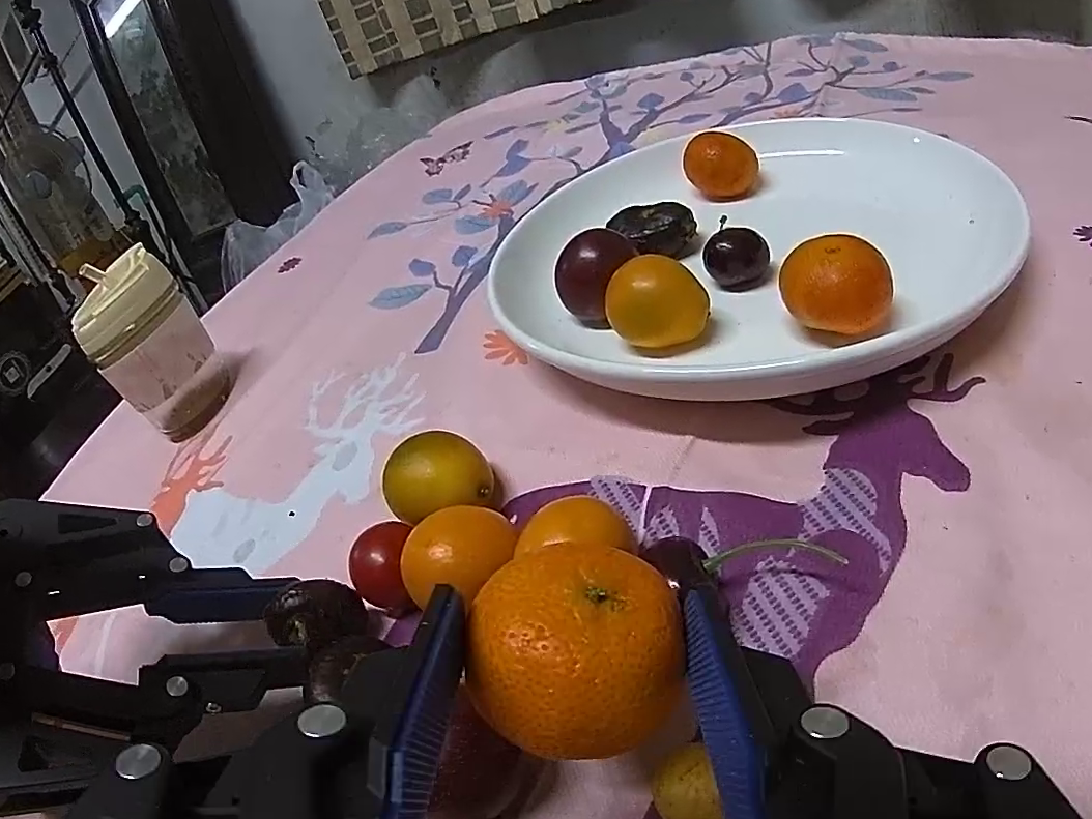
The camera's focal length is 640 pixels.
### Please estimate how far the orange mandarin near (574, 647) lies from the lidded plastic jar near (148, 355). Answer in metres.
around 0.373 m

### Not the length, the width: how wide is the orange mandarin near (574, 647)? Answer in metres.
around 0.040 m

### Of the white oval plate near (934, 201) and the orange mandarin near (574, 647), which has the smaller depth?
the orange mandarin

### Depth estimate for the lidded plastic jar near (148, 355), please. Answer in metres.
around 0.342 m

